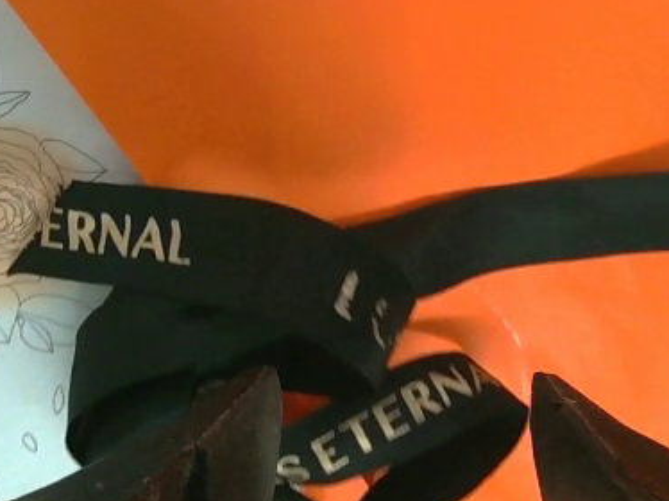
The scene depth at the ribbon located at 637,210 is 0.19 m.
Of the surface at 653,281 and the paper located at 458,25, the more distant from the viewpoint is the surface at 653,281.
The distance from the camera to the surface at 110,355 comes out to 0.17 m.
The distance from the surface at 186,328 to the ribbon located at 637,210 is 0.12 m.
